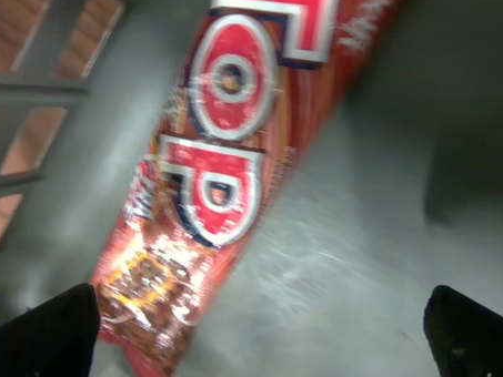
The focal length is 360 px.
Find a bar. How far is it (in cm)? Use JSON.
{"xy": [224, 166], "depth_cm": 10.5}
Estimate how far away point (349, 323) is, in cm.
13.1
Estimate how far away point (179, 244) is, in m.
0.117
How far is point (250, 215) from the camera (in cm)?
11.0
